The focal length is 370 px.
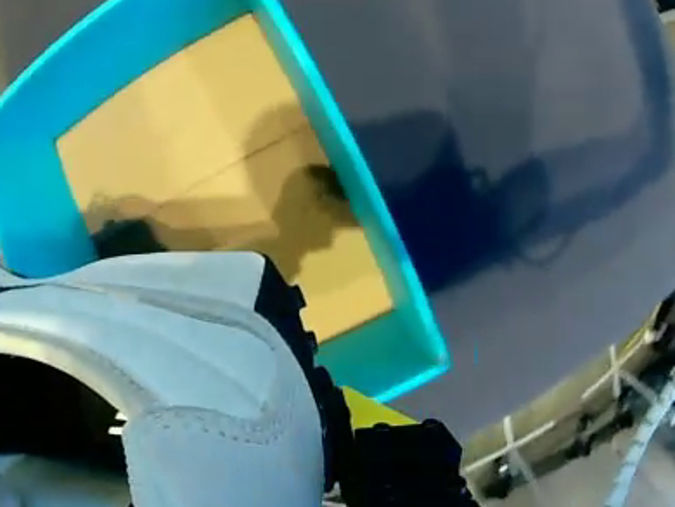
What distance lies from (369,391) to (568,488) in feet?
5.759

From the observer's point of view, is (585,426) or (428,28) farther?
(585,426)

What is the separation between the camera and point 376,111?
352 millimetres

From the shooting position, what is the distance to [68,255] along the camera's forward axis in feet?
0.988

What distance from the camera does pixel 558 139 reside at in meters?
0.368

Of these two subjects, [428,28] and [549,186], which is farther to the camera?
[549,186]

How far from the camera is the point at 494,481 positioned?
56.83 inches

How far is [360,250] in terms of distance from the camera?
14.69 inches

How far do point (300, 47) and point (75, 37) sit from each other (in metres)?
0.184

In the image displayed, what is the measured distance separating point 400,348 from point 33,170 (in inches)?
16.06

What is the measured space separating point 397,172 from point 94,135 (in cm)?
33.6

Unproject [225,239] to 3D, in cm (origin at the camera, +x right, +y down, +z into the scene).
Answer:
(-11.4, -1.4, 36.3)

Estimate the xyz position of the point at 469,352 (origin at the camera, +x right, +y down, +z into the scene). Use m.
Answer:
(0.161, 0.118, 0.412)

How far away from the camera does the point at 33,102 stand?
231 mm

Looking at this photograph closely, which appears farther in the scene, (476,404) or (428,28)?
(476,404)

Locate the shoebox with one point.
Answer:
(360, 241)

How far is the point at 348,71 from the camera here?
34.3 centimetres

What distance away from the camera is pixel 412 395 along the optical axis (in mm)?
419

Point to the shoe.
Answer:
[102, 397]
